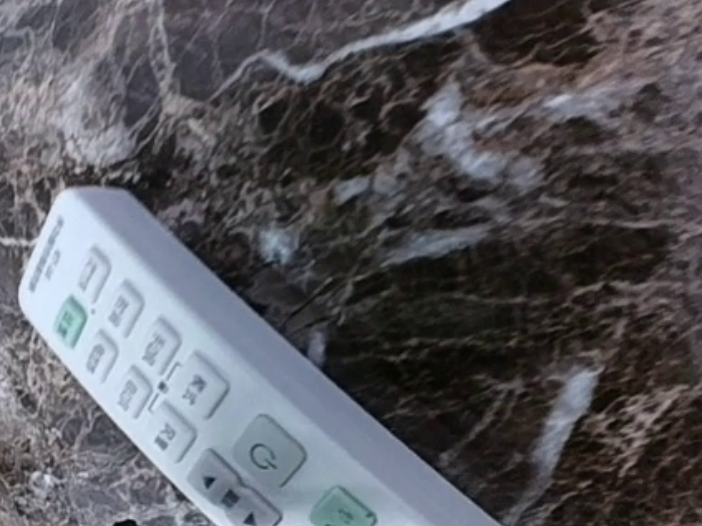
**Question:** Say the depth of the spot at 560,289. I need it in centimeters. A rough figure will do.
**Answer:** 10

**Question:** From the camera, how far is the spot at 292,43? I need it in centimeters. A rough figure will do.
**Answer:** 11

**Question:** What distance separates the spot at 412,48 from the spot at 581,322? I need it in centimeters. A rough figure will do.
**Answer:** 6

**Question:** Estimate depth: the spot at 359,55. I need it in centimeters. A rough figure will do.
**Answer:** 11

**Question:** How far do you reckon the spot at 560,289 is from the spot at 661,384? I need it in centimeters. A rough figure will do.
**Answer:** 3

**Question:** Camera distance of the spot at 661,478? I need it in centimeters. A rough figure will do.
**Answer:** 9

